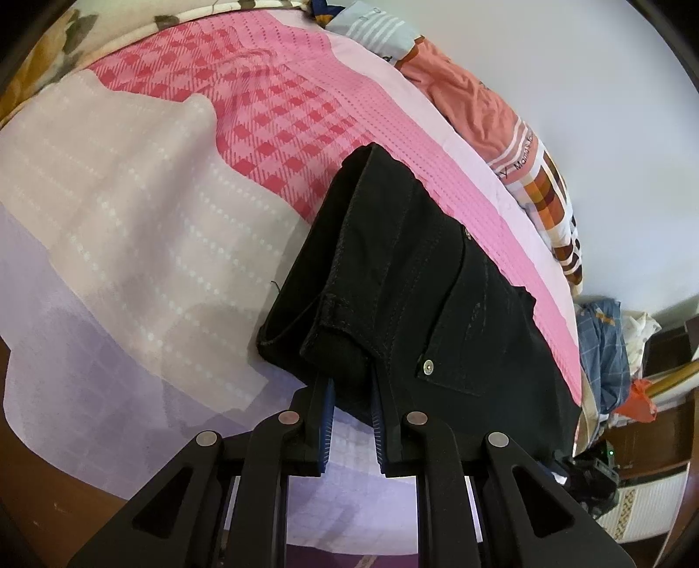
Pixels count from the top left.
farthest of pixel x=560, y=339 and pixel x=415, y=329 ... Pixel x=560, y=339
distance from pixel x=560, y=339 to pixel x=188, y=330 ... 26.1 inches
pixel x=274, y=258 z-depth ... 5.9 inches
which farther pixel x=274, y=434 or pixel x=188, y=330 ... Pixel x=188, y=330
